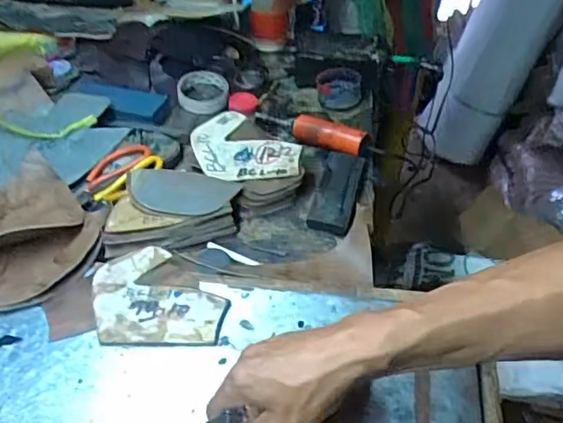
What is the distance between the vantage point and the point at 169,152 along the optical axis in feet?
2.457

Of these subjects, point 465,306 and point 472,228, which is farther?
point 472,228

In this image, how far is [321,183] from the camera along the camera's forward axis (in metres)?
0.712

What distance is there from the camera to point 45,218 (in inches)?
25.27

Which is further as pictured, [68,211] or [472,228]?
[472,228]

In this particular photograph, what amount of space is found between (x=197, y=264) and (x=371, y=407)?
23.9cm

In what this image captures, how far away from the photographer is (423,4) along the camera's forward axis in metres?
1.302

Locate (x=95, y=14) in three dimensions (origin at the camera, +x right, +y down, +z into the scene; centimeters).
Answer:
(-37.9, -40.3, 110.5)

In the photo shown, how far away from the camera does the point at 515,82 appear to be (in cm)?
198.9

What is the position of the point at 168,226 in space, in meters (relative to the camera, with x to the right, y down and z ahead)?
(-0.130, 0.017, 0.625)

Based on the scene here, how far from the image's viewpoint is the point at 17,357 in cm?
51.0

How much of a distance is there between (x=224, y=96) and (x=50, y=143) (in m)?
0.290

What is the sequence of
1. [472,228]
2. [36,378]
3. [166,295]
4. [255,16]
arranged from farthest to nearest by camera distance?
1. [472,228]
2. [255,16]
3. [166,295]
4. [36,378]

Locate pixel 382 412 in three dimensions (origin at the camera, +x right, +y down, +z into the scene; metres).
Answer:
(0.086, 0.171, 0.460)

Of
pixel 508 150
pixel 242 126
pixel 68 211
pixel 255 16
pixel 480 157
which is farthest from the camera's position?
pixel 480 157

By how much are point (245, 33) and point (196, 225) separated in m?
0.514

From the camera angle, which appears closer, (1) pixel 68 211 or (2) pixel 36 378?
(2) pixel 36 378

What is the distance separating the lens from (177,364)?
19.75 inches

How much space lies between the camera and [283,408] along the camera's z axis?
378mm

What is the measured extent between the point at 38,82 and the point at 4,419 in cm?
57.7

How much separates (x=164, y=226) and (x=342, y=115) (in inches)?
16.13

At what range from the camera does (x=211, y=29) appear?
97.9cm

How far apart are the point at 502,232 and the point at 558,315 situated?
1383 mm
